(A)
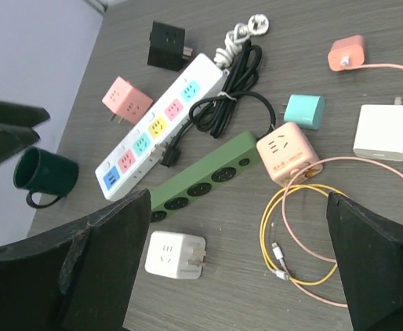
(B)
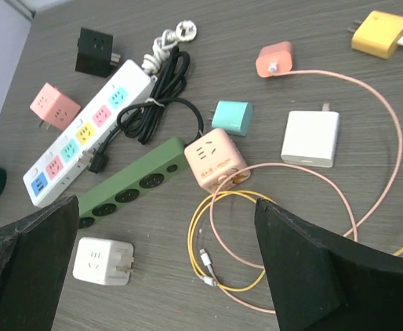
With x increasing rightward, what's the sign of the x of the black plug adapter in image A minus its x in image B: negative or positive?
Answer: positive
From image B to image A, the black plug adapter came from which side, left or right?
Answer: left
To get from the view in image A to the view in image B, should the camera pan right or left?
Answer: right
